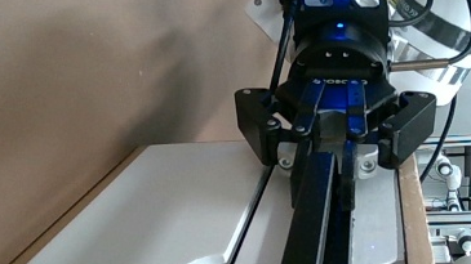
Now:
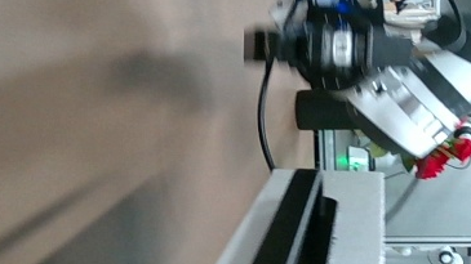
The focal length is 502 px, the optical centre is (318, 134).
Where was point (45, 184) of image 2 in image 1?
out of view
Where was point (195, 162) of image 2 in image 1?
out of view
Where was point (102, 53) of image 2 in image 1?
out of view
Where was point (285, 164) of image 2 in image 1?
hidden
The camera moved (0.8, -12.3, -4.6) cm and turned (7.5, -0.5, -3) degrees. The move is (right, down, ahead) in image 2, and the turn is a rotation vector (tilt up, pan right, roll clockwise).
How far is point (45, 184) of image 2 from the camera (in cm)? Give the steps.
In image 1: out of view, so can't triangulate
Depth by eye ~ 30.1 cm
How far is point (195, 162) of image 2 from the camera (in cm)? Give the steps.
In image 1: out of view, so can't triangulate
Depth by eye ~ 54.0 cm
